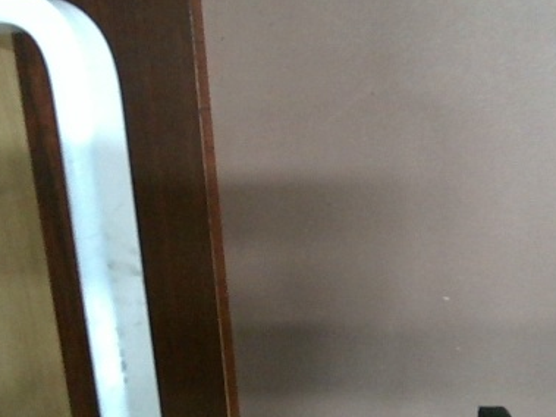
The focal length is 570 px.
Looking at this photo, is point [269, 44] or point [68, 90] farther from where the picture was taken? Point [269, 44]
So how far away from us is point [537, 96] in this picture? 8.9 inches
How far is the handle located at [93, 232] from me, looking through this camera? 4.7 inches
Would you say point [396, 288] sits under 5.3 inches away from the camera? No
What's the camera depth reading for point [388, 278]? 10.2 inches
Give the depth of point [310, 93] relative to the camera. 10.2 inches
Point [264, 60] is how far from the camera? 10.3 inches
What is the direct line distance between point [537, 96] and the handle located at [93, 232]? 7.3 inches
